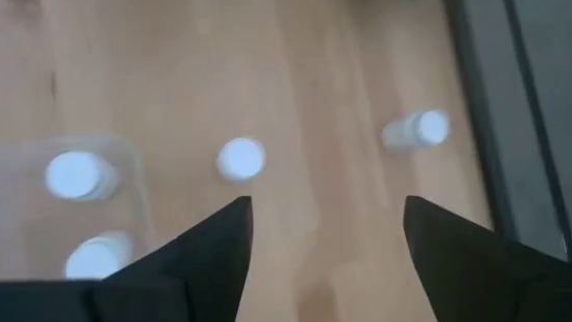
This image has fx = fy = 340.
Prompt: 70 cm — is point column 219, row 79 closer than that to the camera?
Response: yep

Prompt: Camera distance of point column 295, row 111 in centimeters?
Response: 40.0 cm

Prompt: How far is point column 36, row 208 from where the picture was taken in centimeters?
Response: 31.8 cm

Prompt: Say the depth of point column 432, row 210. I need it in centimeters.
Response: 8.7 cm

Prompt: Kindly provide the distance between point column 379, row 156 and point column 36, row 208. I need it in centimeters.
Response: 38.0 cm

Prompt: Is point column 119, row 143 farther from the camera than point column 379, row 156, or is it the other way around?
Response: point column 379, row 156

